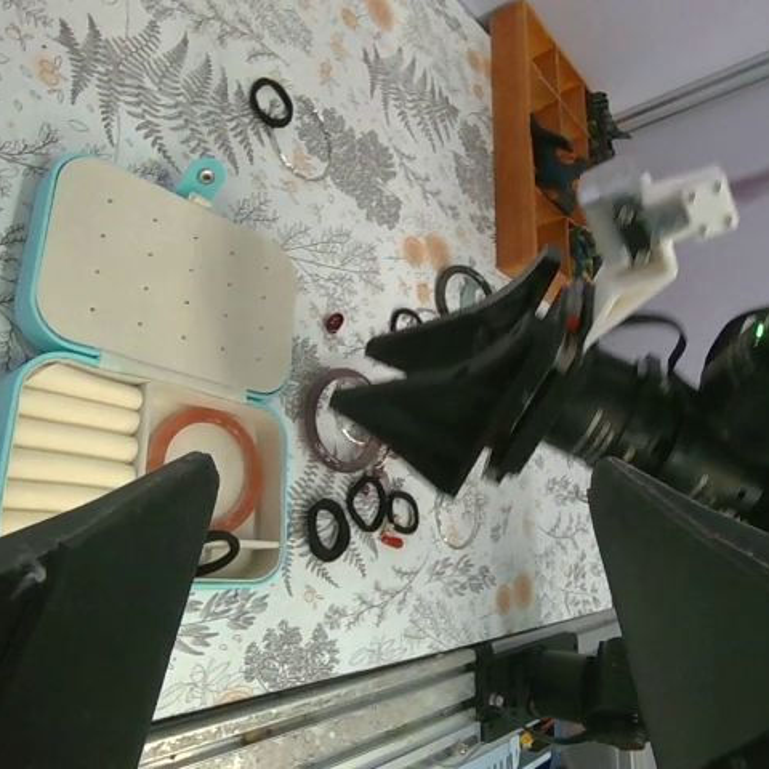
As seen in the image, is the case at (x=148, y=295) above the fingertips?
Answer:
Yes
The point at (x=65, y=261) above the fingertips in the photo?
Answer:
Yes
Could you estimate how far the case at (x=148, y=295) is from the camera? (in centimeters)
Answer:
33.5 cm
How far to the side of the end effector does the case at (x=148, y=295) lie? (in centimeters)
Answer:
Left: 13.7 cm
